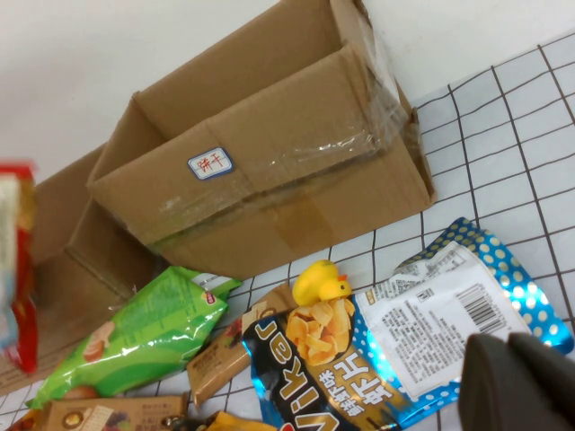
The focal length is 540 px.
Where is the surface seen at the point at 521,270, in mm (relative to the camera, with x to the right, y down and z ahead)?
(156, 29, 367)

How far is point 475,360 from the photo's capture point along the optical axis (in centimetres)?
10.9

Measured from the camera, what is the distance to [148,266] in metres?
0.632

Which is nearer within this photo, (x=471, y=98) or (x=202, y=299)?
(x=202, y=299)

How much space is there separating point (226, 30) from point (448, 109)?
0.849 feet

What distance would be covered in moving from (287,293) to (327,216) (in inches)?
3.27

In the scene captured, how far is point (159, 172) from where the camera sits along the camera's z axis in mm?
491

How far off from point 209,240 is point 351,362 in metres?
0.220

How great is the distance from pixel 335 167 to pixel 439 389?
202 mm

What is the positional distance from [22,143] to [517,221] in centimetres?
60.9

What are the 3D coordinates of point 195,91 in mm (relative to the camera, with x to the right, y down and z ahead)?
(-104, -154, 620)

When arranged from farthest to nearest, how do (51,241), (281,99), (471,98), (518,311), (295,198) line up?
(51,241), (471,98), (295,198), (281,99), (518,311)

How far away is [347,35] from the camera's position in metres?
0.433

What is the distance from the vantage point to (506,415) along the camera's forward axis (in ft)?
0.275

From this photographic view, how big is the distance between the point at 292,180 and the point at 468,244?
0.162 meters

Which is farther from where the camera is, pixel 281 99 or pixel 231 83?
pixel 231 83

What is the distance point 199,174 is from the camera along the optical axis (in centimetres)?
48.7

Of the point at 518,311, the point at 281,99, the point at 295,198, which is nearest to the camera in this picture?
the point at 518,311

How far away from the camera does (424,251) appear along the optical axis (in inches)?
17.49

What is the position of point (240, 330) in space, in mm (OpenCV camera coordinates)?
(-44, 98, 516)

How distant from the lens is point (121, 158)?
0.574 metres

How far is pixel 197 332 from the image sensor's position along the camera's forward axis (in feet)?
1.670
